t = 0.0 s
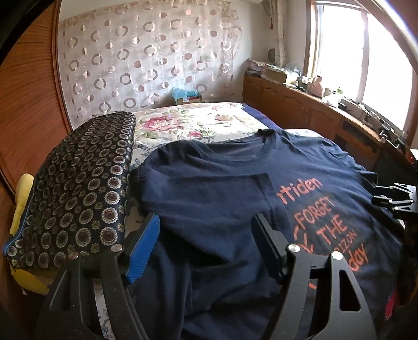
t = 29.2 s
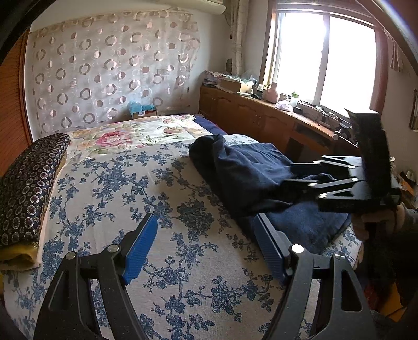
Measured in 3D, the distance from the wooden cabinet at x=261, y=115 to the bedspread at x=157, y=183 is 144 cm.
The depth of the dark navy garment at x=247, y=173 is 23 cm.
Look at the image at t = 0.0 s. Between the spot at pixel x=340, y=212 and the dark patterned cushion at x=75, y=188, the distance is 35 cm.
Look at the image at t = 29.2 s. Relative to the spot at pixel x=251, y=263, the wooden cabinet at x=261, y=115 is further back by 124 cm.
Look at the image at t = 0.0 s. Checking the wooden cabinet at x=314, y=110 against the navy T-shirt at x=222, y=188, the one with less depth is the navy T-shirt.
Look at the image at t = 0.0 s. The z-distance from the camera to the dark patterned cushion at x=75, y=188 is 13 cm.
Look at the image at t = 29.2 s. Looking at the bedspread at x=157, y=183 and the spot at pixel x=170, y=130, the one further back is the spot at pixel x=170, y=130.
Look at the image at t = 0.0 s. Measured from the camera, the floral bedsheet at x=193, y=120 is 101 cm away.
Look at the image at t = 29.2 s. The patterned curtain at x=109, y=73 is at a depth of 130 cm.
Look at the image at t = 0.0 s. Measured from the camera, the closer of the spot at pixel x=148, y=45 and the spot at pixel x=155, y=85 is the spot at pixel x=148, y=45.
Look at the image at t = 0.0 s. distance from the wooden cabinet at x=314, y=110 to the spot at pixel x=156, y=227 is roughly 158 cm
